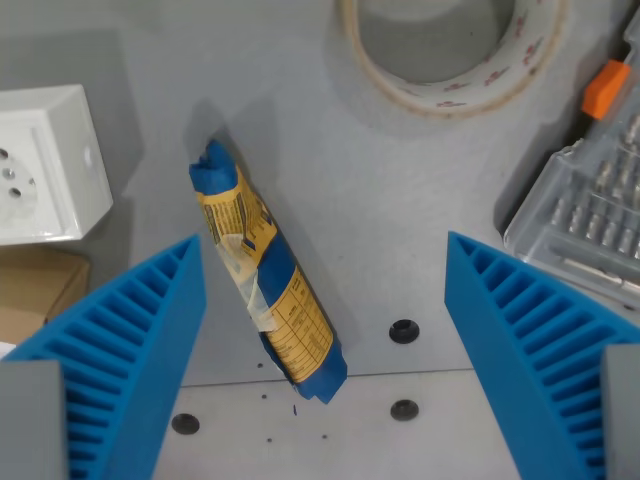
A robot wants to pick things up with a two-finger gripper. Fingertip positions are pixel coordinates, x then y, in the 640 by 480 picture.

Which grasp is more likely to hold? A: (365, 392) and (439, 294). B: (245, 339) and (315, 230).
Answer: B

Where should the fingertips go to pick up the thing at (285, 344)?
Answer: [[232, 288], [314, 255]]

